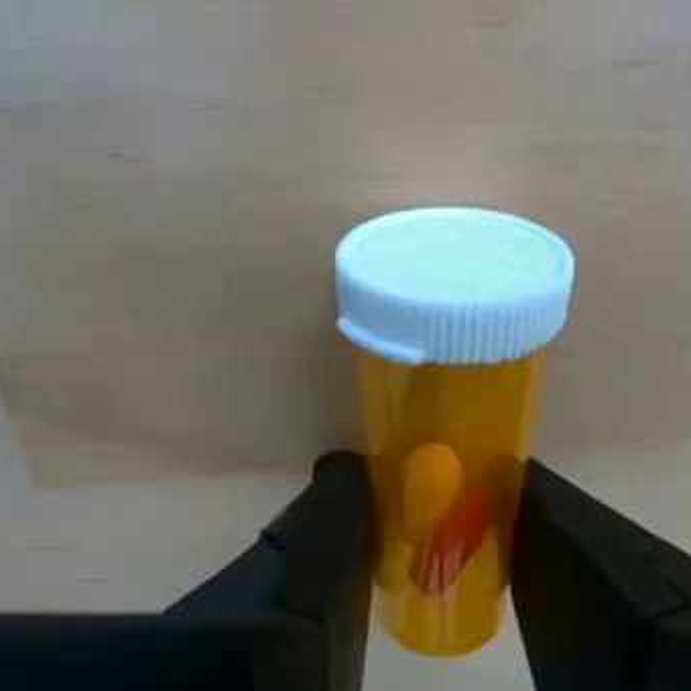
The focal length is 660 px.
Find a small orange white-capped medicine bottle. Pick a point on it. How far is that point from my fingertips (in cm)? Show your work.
Where the fingertips would meet: pixel (449, 486), depth ≈ 11.0 cm
Small orange white-capped medicine bottle: pixel (454, 275), depth ≈ 7.7 cm
Forward = object depth - fingertip depth = 7.7 - 11.0 = -3.3 cm
Right of the fingertips ≈ -0.2 cm
Down from the fingertips ≈ -3.0 cm
Straight-line distance = √(forward² + right² + down²) = √((-3.3)² + (-0.2)² + (-3.0)²) = 4.5 cm
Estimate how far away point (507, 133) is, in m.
0.089
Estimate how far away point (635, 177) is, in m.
0.093
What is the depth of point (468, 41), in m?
0.083
